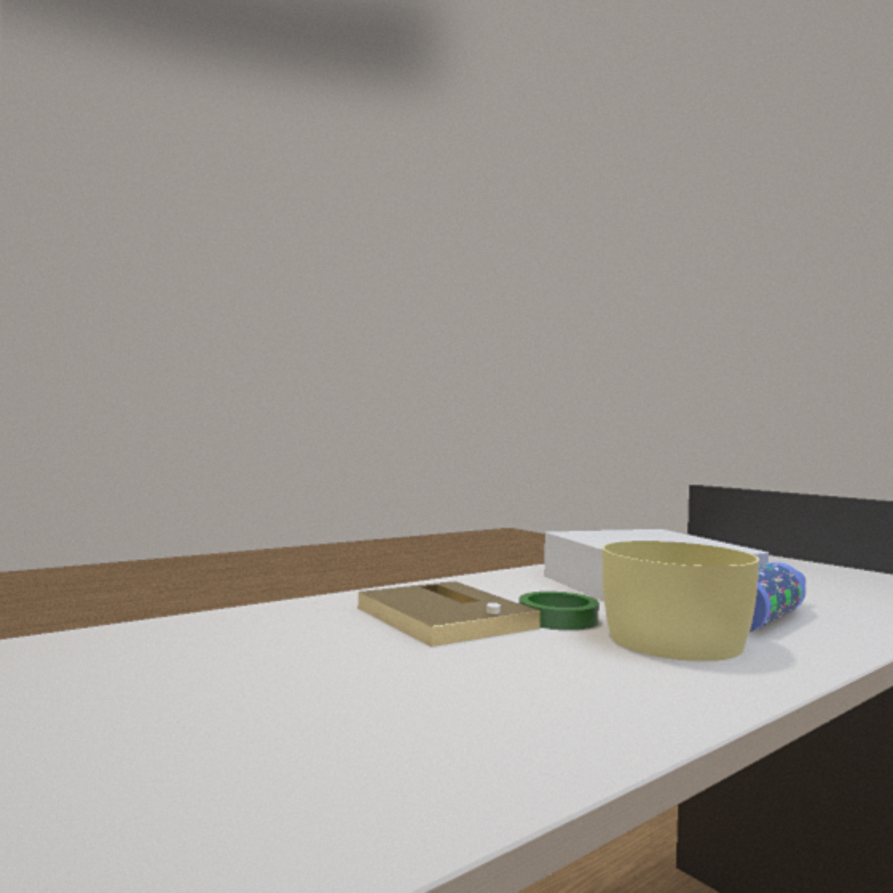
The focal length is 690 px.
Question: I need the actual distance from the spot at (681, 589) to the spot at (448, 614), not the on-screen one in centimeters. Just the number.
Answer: 25.4

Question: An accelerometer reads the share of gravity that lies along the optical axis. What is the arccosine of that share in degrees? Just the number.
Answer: 89

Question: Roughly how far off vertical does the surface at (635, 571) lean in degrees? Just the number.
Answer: 1

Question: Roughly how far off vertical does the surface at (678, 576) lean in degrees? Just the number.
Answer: 1

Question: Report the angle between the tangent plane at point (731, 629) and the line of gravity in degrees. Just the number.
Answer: 10

